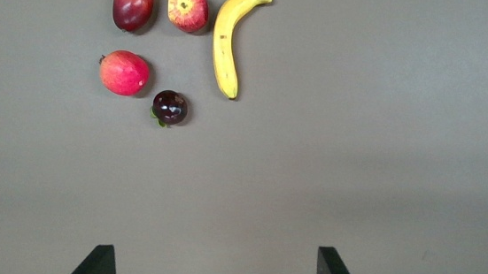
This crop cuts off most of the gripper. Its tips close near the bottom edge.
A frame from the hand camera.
The small dark fruit at 170,104: how far in front of the fingers, along the direction the hand points, in cm? No need to be exact. Don't use digits.
Forty-three centimetres

Give the lateral move that would center the gripper on the small dark fruit at 170,104. Answer in cm. No need to be exact. Don't use digits.
Ten centimetres left

vertical offset of the small dark fruit at 170,104 from the tool axis in the gripper's own frame, in cm? No need to be exact. Don't use digits.
Eight centimetres up

